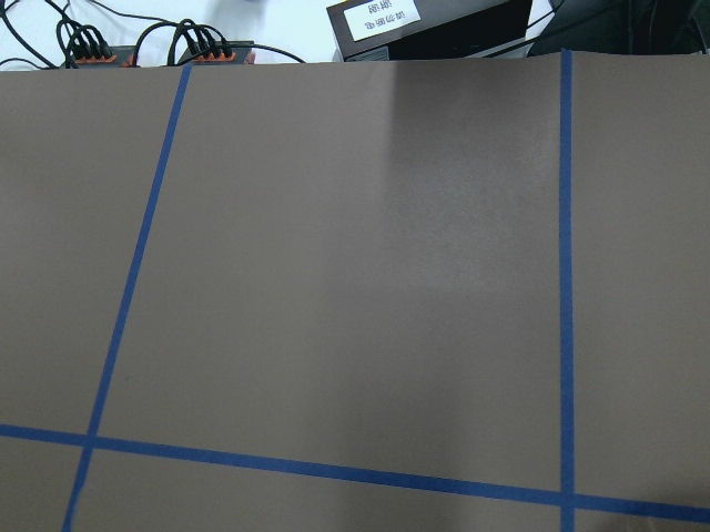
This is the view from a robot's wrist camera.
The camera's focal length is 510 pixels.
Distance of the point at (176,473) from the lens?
Seen from the camera, the point at (176,473) lies at a depth of 17.0 inches.
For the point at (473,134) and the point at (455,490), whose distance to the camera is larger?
Of the point at (473,134) and the point at (455,490), the more distant from the viewpoint is the point at (473,134).
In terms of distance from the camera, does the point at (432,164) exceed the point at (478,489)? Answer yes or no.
yes
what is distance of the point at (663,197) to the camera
The camera is separated from the point at (663,197) by 17.5 inches.
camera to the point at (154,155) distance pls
From where the picture was taken, the point at (154,155) is about 21.2 inches away.
